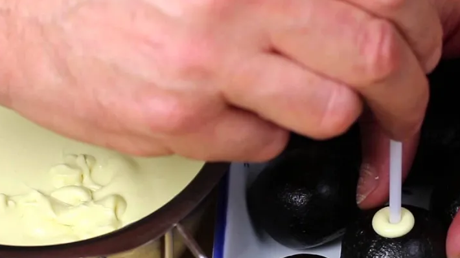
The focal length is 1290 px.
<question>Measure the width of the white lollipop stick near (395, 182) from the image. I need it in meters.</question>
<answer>I'd put it at 0.004 meters.</answer>
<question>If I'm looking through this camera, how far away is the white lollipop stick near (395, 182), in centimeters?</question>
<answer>Roughly 43.3 centimeters.</answer>
